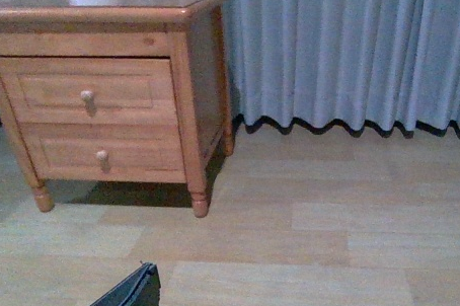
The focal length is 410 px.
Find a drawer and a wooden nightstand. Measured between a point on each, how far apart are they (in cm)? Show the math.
Drawer: at (72, 91), depth: about 84.5 cm
Wooden nightstand: at (108, 84), depth: about 83.6 cm
Gap across the image: about 8.2 cm
Depth gap = 84.5 - 83.6 = 0.9 cm
Total distance = sqrt(gap across the image^2 + depth gap^2) = sqrt(8.2^2 + 0.9^2) = 8.2 cm
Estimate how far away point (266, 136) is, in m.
1.441
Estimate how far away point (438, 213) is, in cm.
107.8
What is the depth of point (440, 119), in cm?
129.2
